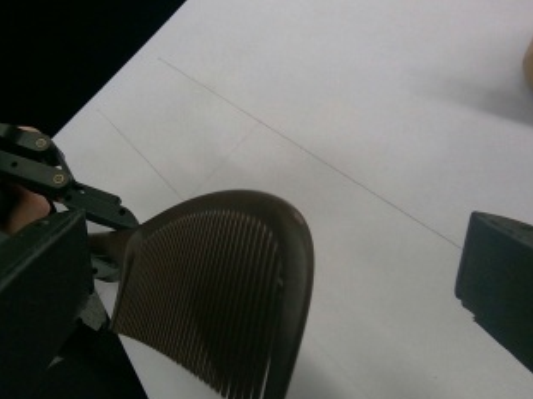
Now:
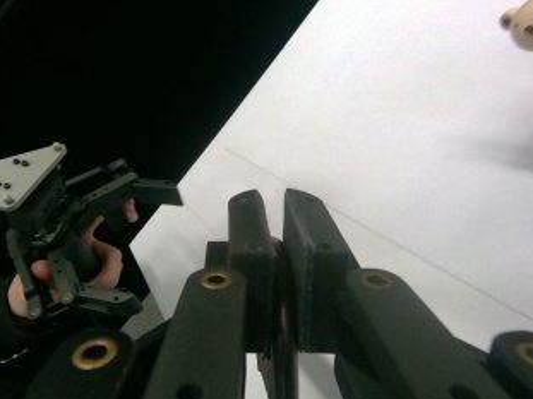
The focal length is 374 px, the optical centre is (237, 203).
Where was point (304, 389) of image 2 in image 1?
hidden
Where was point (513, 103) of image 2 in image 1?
[487, 43]
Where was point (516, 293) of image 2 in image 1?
hidden
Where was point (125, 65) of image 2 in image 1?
out of view
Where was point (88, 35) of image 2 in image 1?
out of view
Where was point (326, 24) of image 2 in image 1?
out of view
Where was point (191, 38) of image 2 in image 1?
out of view
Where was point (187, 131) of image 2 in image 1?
[105, 39]
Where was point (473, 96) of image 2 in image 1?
[447, 31]
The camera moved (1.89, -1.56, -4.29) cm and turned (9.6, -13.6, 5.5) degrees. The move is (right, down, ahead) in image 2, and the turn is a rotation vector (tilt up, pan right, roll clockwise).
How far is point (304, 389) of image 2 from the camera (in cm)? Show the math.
Same point in image 1: hidden, so can't triangulate
Estimated depth ≈ 26.0 cm
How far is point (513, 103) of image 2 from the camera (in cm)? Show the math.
Same point in image 1: (487, 43)
Lens distortion: small
Corrected for the turn = (487, 43) rotated by (-9.6, 13.6, -5.5) degrees = (600, 58)
Parallax in x = 600 − 513 = 87 px
Pixels from centre = 600 − 237 = 363 px
Depth = (focal length × move right − pixels from centre × move ahead) / parallax = (374 × 1.89 − 363 × (-4.29)) / 87 = (706.86 − (-1557.27)) / 87 = 2264.13 / 87 = 26.0 cm
